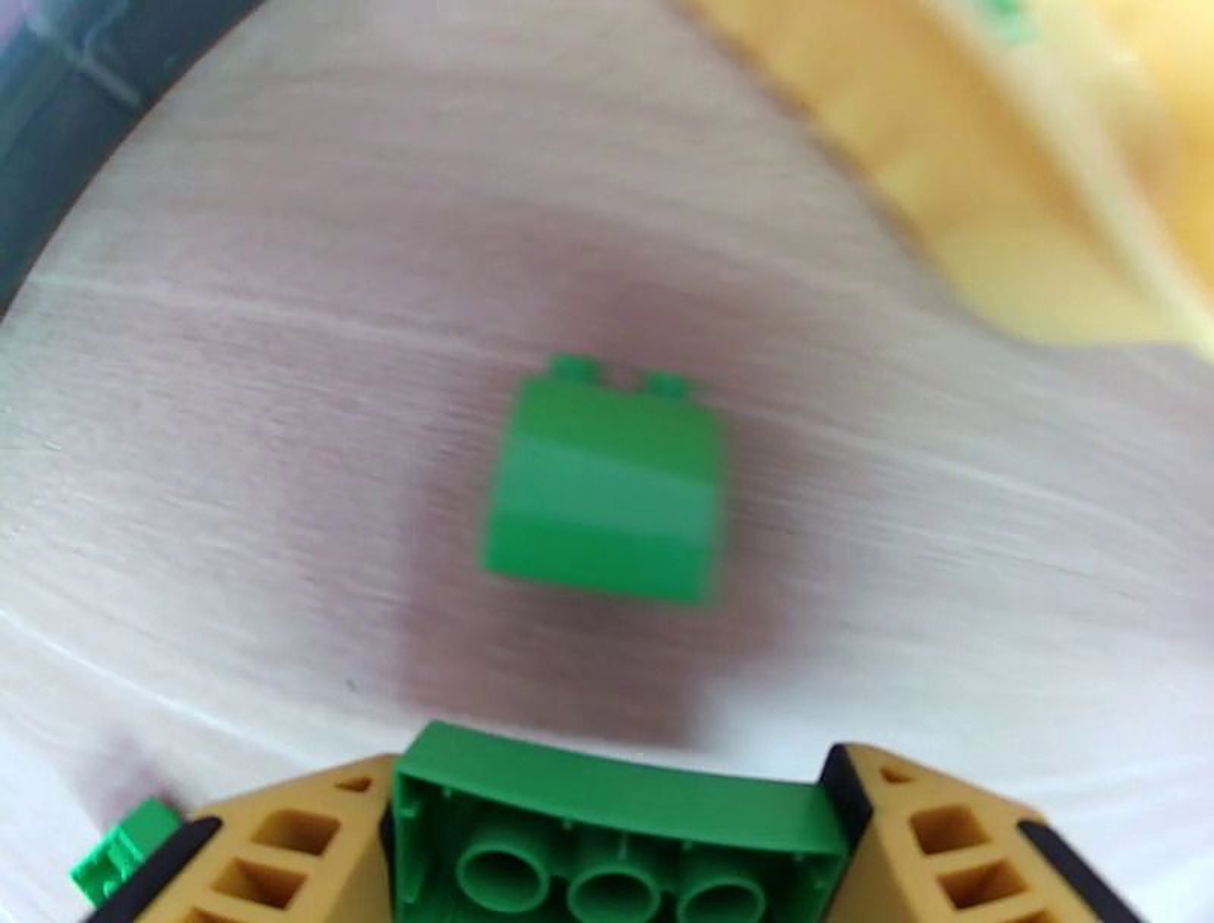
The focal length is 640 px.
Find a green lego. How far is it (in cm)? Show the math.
Position in the image: (609, 492)
Endpoints: (502, 459), (723, 496)
Span in pixels = sqrt((723 - 502)^2 + (496 - 459)^2) = 224 px
Physical span: about 3.1 cm
Depth = focal length * physical span / span in pixels = 640 * 3.1 / 224 = 8.9 cm
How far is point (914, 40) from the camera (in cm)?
6.1
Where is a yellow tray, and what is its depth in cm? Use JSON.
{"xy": [1034, 135], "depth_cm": 5.5}
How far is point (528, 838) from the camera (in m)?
0.07
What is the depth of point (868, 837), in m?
0.06
